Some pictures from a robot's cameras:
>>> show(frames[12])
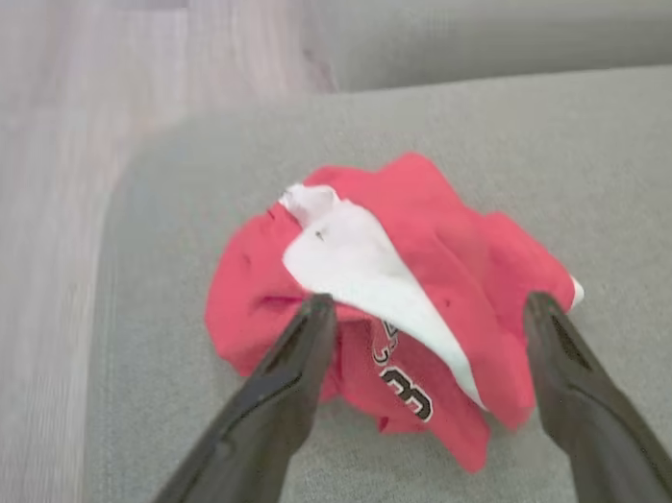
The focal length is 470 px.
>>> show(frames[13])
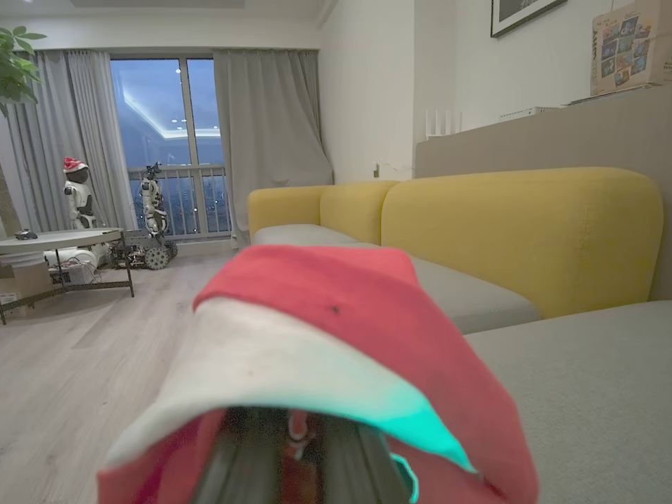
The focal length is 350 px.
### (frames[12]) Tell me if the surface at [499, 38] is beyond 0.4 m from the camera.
Yes.

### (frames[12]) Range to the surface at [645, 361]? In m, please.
0.280

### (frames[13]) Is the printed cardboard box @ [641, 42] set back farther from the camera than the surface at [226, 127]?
No.

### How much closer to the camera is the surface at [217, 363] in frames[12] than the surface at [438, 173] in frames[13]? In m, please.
1.591

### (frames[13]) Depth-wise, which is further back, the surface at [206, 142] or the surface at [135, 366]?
surface at [206, 142]

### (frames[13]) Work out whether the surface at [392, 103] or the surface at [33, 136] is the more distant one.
surface at [33, 136]

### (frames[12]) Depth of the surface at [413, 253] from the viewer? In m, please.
0.217

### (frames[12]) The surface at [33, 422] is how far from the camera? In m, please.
0.644

